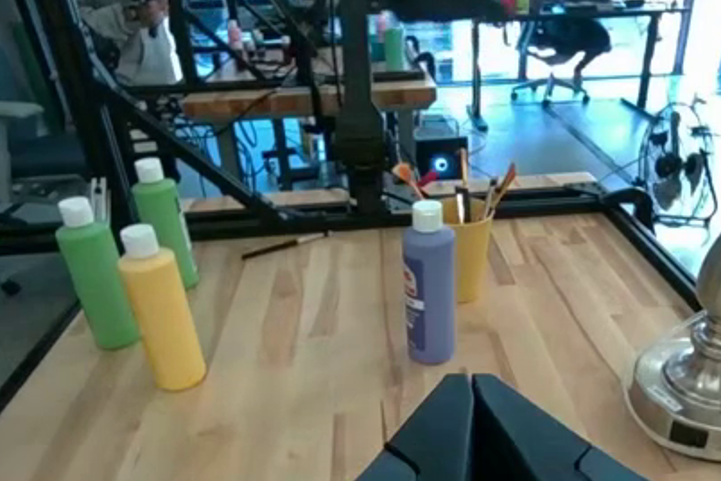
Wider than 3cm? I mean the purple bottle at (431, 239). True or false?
True.
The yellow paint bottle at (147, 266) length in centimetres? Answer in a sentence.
The maximum extent of the yellow paint bottle at (147, 266) is roughly 16.4cm.
